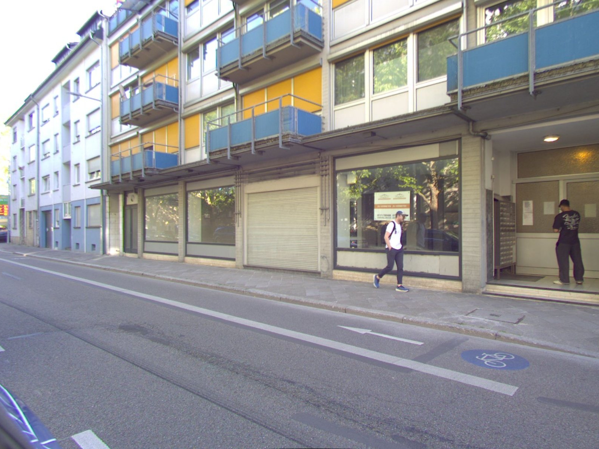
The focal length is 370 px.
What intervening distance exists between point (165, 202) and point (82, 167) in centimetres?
888

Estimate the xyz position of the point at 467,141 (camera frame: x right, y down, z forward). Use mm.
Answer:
(3577, -1702, 7784)

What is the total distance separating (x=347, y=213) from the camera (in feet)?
35.4

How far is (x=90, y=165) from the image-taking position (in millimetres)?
23848

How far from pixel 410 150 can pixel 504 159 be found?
2658 mm

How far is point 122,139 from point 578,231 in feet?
67.7

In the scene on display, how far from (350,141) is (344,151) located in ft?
1.68

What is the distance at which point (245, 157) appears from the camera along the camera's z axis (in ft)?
37.8

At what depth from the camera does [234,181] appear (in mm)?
13519

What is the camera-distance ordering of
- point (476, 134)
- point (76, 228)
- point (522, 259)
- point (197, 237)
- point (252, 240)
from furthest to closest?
point (76, 228), point (197, 237), point (252, 240), point (522, 259), point (476, 134)

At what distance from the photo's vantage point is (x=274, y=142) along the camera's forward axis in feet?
32.5

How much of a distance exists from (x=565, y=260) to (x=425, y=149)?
364cm

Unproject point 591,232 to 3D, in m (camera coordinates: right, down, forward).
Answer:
(6.66, 0.19, 8.26)

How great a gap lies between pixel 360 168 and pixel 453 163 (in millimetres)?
2317

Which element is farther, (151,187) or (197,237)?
(151,187)

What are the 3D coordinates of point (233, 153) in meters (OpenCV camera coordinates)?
(-1.96, -2.04, 11.17)

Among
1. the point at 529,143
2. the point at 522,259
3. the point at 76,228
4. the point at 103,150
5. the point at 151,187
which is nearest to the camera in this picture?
the point at 529,143

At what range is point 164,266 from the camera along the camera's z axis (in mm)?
14981

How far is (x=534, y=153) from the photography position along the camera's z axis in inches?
358

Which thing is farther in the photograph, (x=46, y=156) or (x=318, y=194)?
(x=46, y=156)

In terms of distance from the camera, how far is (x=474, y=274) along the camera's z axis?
768 centimetres

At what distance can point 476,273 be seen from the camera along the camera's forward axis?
7.65m

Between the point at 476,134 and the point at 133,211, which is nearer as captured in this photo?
the point at 476,134
